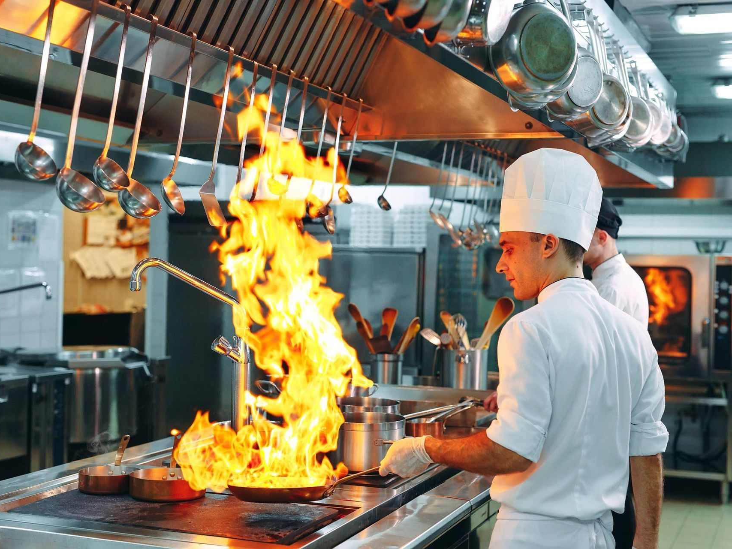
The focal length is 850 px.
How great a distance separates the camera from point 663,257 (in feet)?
22.0

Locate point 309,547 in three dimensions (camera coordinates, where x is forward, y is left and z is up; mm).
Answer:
(1638, 110, -529)

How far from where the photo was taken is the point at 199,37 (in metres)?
2.04

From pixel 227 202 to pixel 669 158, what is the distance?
2.71m

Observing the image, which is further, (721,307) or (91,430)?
(721,307)

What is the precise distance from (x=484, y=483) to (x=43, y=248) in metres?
4.62

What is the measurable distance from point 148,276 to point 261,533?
4.11m

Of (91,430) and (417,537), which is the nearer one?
(417,537)

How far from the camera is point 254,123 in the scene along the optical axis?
105 inches

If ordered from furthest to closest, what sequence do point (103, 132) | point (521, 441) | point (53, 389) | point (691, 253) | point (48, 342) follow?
point (691, 253) > point (48, 342) > point (53, 389) > point (103, 132) > point (521, 441)

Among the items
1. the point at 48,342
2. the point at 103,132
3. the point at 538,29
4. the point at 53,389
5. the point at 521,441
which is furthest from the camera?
the point at 48,342

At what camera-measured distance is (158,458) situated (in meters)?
2.47

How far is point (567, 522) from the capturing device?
1.86m

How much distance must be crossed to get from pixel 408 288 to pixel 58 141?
2220 mm

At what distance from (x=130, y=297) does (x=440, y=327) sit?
12.4 feet

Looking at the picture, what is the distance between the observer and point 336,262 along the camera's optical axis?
5.34 m

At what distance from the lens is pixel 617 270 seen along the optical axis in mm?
3401

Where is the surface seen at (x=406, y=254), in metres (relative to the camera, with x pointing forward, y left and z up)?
(5.25, -0.25, 0.12)

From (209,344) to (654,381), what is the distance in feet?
12.4

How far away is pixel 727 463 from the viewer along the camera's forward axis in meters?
6.51

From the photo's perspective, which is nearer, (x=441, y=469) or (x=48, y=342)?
(x=441, y=469)

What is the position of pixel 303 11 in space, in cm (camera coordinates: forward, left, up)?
(230, 17, 71)

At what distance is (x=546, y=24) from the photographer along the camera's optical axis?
2137mm
